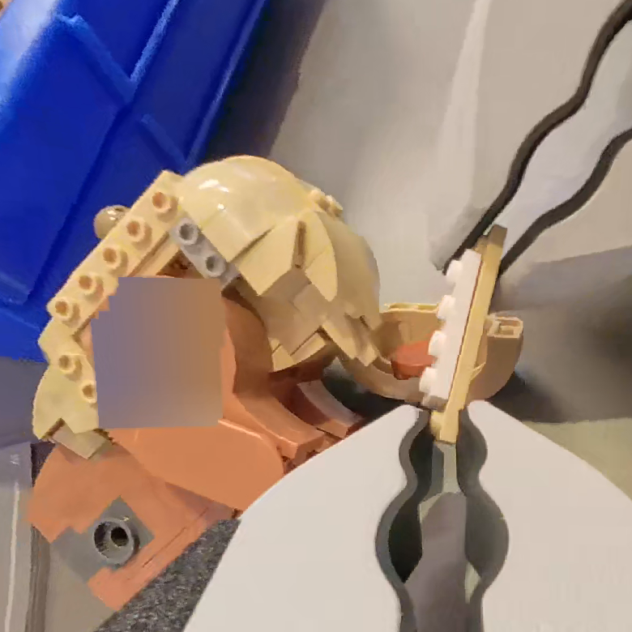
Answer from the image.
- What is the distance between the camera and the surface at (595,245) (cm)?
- 12.6 centimetres or so.
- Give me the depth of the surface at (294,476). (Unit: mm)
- It's roughly 104 millimetres from the lens.
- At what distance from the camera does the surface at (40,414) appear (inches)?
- I'd estimate 6.3 inches.
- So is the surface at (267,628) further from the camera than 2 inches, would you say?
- yes
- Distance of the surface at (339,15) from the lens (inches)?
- Roughly 10.9 inches from the viewpoint.
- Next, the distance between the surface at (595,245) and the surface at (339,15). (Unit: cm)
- Best guess: 18.1 centimetres.
